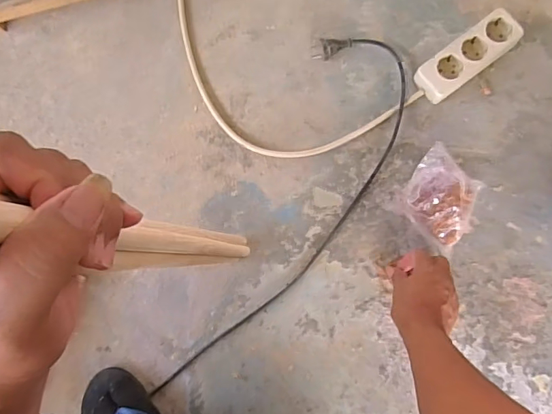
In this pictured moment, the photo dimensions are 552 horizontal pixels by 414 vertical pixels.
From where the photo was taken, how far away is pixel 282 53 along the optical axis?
750 millimetres

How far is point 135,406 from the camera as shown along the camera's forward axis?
0.679 metres

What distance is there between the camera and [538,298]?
0.668m

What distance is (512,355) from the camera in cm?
65.8

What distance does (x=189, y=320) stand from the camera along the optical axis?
28.08 inches

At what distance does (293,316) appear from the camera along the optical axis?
701 millimetres

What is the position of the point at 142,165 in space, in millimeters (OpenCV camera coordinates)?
(-219, -69, 758)

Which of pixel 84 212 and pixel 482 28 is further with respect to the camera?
pixel 482 28

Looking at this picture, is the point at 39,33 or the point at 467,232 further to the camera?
the point at 39,33

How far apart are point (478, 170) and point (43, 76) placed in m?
0.716

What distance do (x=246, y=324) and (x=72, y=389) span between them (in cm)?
29.3

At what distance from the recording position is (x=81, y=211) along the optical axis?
0.597 feet

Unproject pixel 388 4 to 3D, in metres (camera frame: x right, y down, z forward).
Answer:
(0.183, -0.331, 0.755)

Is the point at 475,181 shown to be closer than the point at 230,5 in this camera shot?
Yes

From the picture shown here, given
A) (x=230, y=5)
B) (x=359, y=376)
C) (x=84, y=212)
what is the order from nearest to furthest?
(x=84, y=212), (x=359, y=376), (x=230, y=5)

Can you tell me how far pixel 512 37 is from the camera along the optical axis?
0.682 metres

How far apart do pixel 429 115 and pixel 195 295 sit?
0.458 m

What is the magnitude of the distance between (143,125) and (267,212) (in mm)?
253

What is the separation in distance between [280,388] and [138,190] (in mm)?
384

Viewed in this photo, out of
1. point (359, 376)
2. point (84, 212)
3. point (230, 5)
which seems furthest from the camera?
point (230, 5)

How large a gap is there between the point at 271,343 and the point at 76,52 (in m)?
0.577

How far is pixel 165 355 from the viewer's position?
0.703 metres

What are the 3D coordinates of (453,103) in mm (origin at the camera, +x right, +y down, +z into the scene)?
(276, -161, 718)
